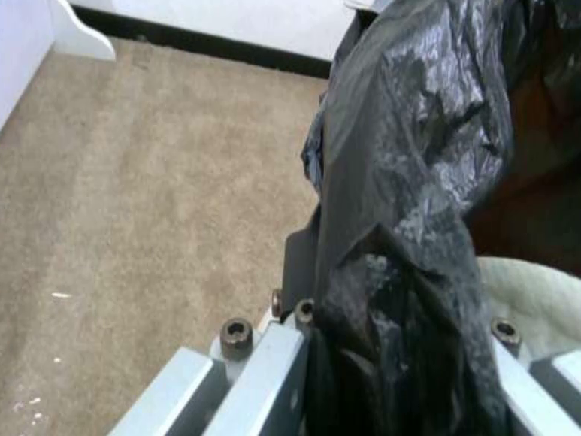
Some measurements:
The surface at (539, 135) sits 17cm from the camera.
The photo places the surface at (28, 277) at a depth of 54cm.
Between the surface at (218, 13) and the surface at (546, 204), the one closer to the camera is the surface at (546, 204).
